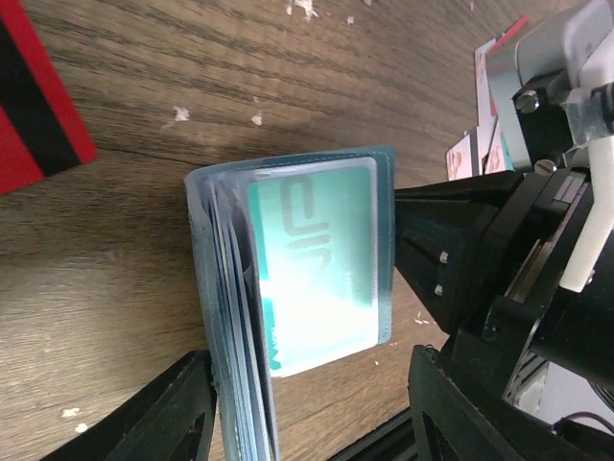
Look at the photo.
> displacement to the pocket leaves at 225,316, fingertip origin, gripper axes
The pocket leaves at 225,316 is 2.2 cm to the left, 1.2 cm up and 0.6 cm forward.
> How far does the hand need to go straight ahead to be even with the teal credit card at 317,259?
That'd be 5.8 cm.
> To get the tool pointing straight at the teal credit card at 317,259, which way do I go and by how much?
Move 0.2 cm to the right and 0.0 cm up.
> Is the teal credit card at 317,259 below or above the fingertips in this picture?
The teal credit card at 317,259 appears above the fingertips in the picture.
